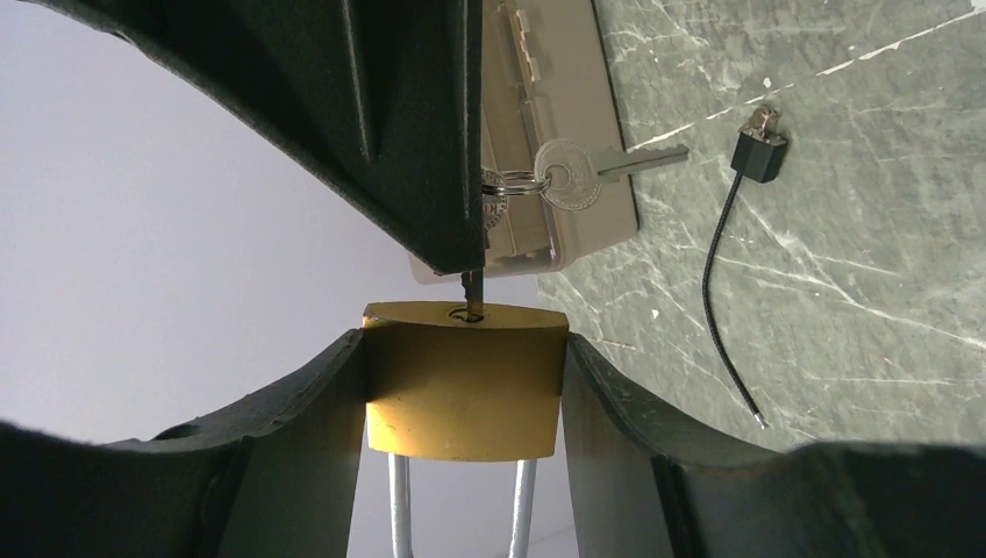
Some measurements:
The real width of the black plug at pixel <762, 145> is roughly 1.4 inches.
